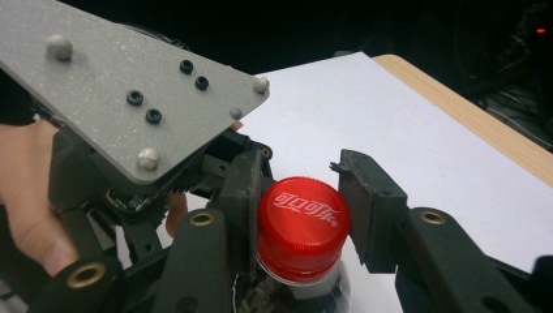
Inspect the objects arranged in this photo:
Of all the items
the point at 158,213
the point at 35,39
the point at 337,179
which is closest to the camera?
the point at 35,39

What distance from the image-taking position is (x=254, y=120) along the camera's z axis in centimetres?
43.1

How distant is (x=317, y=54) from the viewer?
4.715 feet

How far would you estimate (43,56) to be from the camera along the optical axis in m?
0.062

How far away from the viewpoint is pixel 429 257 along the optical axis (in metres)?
0.069

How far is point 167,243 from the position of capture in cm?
25.0

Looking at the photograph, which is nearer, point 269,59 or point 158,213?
point 158,213

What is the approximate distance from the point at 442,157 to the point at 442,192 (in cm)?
6.4

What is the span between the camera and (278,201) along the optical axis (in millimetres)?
107

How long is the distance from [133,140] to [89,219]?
0.146ft

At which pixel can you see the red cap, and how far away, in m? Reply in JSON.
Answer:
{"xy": [303, 221], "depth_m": 0.102}

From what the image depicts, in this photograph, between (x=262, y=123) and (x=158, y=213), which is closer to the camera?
(x=158, y=213)

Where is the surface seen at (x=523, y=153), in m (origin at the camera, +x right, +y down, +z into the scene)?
(0.367, -0.004, 0.417)

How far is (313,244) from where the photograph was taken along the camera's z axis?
0.313 ft

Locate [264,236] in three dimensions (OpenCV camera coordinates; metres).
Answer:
(-0.004, 0.029, 0.102)

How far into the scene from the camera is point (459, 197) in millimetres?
337

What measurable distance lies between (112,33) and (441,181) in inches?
15.03

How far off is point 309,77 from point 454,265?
1.595 ft
